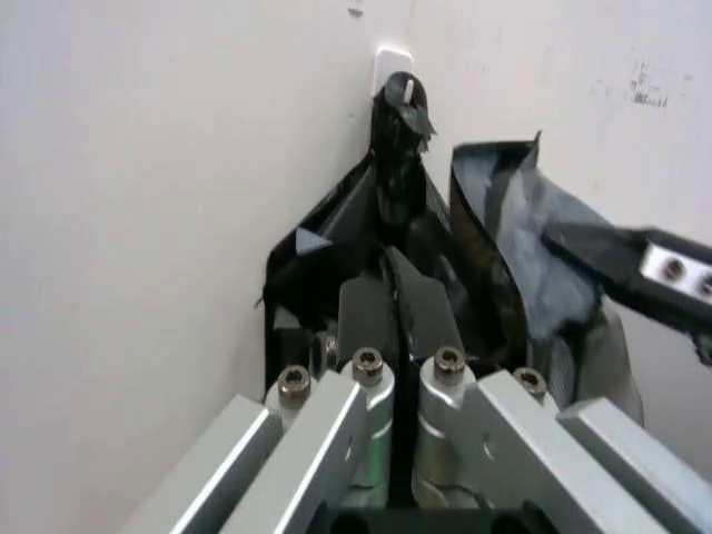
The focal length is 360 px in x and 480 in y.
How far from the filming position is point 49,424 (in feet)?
1.11

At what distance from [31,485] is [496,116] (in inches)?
24.38

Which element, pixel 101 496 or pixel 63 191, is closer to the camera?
pixel 63 191

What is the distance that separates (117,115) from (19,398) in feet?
0.69

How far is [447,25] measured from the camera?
44.1cm

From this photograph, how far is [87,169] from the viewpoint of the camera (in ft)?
1.02

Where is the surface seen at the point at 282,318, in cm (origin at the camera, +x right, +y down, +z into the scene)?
(-7.6, 4.0, 38.6)

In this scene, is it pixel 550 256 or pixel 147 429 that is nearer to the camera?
pixel 550 256

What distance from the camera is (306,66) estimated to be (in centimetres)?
37.5

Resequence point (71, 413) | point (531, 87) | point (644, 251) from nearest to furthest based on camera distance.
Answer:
point (644, 251) < point (71, 413) < point (531, 87)

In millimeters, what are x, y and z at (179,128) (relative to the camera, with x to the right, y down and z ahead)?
(-162, -98, 335)

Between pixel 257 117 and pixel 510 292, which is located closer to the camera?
pixel 510 292

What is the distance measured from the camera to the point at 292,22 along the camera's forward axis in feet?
1.18

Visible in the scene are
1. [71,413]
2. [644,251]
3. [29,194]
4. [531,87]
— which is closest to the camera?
[644,251]

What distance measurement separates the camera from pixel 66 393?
33.8cm

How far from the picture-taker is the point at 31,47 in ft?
0.91

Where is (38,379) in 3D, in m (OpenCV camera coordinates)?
(-0.287, 0.076, 0.326)

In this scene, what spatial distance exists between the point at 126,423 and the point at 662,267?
43.9 centimetres

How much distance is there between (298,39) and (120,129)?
178mm

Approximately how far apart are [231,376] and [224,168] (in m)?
0.17

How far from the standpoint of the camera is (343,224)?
0.39m

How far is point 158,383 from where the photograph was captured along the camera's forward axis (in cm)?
37.5

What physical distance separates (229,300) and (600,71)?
2.064ft
